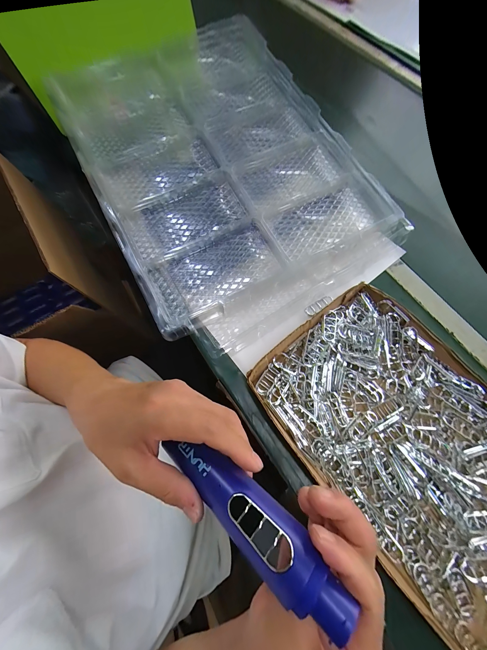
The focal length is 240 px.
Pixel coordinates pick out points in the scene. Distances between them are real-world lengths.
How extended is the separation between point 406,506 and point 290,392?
0.197m

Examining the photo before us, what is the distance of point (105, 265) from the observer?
0.854m

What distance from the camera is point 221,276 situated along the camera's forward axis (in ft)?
1.238

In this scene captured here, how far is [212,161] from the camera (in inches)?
16.72

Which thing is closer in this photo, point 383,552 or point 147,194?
point 383,552

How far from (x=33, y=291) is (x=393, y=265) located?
939 mm

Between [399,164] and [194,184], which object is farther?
[399,164]

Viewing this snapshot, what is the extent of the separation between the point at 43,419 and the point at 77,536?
129 millimetres

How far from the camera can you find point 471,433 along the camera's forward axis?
33.2cm

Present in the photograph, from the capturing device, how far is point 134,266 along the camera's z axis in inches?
14.01

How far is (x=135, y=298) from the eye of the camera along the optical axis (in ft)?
3.094

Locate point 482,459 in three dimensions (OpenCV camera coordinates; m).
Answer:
(0.321, 0.180, 0.324)

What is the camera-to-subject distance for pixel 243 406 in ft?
1.177

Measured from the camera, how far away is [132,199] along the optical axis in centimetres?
42.1

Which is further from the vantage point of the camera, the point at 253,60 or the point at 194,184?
the point at 253,60

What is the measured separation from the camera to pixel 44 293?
0.723 meters

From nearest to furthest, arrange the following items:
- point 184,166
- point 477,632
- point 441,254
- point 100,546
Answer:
point 100,546 < point 477,632 < point 184,166 < point 441,254

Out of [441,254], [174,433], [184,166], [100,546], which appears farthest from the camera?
[441,254]

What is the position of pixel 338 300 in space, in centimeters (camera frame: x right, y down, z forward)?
(14.7, -3.8, 37.5)

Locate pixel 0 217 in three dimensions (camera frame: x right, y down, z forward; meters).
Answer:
(-0.639, -0.283, 0.635)

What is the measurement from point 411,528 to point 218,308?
14.73 inches

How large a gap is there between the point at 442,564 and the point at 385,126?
0.977m

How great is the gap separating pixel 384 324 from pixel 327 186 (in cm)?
25.3
